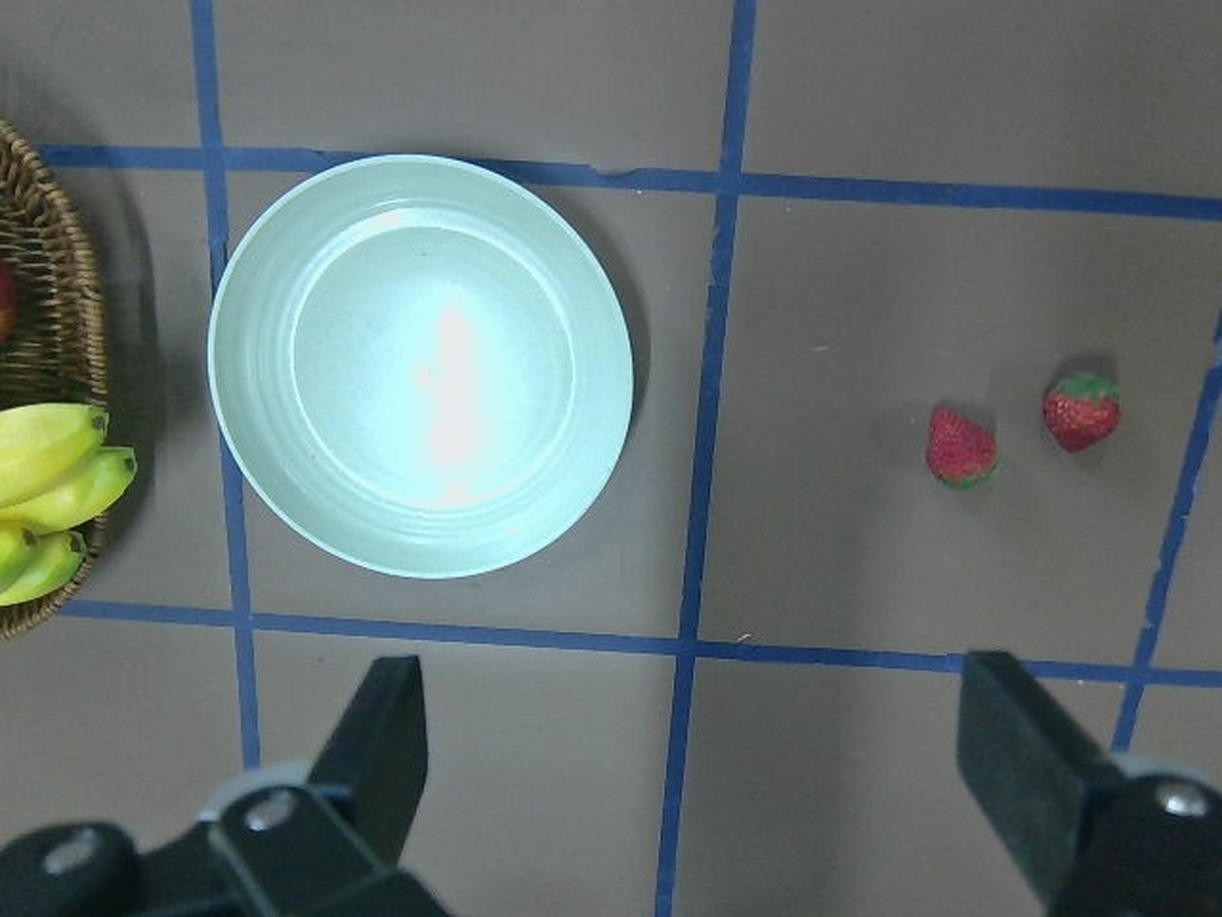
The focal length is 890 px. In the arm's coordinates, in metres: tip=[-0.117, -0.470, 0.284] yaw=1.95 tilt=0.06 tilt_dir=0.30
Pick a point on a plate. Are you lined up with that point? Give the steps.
Plate: at (422, 354)
Spot straight below the gripper: (665, 381)
Offset right in the picture ≈ -0.115 m
Offset up in the picture ≈ 0.016 m
Picture right, in the arm's axes = (cos(yaw), sin(yaw)) = (cos(1.95), sin(1.95)) = (-0.370, 0.929)
Picture up, in the arm's axes = (-sin(yaw), cos(yaw)) = (-0.929, -0.370)
Move = offset right × picture right + offset up × picture up = -0.115 × (-0.370, 0.929) + 0.016 × (-0.929, -0.370) = (0.028, -0.113) m
Target = tip + move = (-0.117, -0.470) + (0.028, -0.113) = (-0.089, -0.583) m
Length of the move = √(0.028² + (-0.113)²) = 0.116 m
Lined up (within 0.02 m)? 0.116 ≥ 0.02, so no
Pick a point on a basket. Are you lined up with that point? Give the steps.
Basket: at (52, 358)
Spot straight below the gripper: (665, 381)
Offset right in the picture ≈ -0.296 m
Offset up in the picture ≈ 0.017 m
Picture right, in the arm's axes = (cos(yaw), sin(yaw)) = (cos(1.95), sin(1.95)) = (-0.370, 0.929)
Picture up, in the arm's axes = (-sin(yaw), cos(yaw)) = (-0.929, -0.370)
Move = offset right × picture right + offset up × picture up = -0.296 × (-0.370, 0.929) + 0.017 × (-0.929, -0.370) = (0.094, -0.281) m
Target = tip + move = (-0.117, -0.470) + (0.094, -0.281) = (-0.023, -0.751) m
Length of the move = √(0.094² + (-0.281)²) = 0.296 m
Lined up (within 0.02 m)? 0.296 ≥ 0.02, so no
